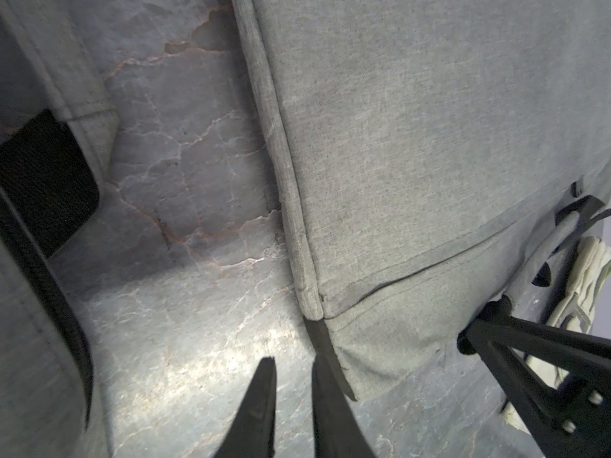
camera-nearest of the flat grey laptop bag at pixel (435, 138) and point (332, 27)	point (332, 27)
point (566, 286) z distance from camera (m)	0.36
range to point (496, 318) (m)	0.19
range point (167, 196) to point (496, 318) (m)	0.22
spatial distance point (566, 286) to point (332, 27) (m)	0.43
